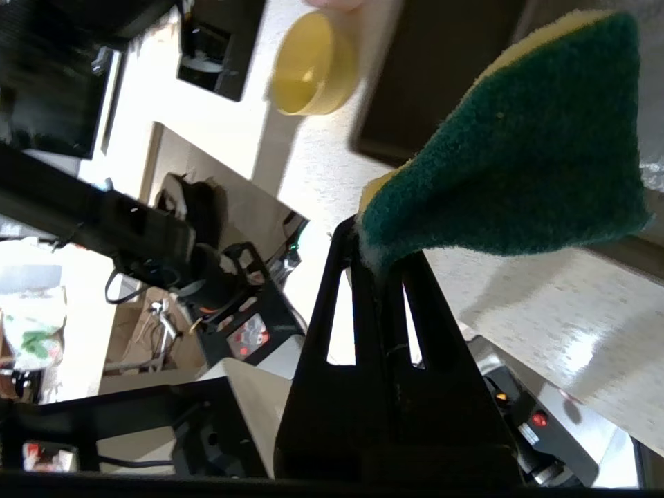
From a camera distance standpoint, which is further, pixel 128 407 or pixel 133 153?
pixel 133 153

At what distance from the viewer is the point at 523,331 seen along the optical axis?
352 millimetres

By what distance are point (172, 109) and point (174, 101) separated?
18 millimetres

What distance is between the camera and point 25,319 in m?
1.537

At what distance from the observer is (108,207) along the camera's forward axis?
20.68 inches

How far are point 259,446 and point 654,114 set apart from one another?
506mm

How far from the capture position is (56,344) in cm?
159.8

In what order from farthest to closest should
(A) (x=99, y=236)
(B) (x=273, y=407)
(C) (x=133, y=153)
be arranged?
(C) (x=133, y=153), (A) (x=99, y=236), (B) (x=273, y=407)

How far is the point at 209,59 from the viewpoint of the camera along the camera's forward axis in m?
0.838

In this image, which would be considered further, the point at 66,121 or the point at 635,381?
the point at 66,121

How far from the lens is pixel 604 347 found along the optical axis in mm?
308

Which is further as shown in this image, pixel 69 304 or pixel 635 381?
pixel 69 304

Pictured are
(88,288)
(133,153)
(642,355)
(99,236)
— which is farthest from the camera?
(88,288)

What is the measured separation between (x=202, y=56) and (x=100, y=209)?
18.73 inches

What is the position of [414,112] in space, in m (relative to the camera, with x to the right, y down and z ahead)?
(0.106, -0.177, 0.576)

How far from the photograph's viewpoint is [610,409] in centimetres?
30.2

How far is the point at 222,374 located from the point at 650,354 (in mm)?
300

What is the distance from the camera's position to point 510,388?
3.260ft

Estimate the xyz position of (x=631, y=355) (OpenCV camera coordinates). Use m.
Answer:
(0.199, 0.071, 0.296)

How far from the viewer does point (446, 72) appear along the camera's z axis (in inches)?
22.79

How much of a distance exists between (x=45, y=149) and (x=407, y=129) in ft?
3.769

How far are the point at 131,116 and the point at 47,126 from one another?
249 millimetres

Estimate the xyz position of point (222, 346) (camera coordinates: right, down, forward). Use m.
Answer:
(-0.165, 0.145, 0.664)
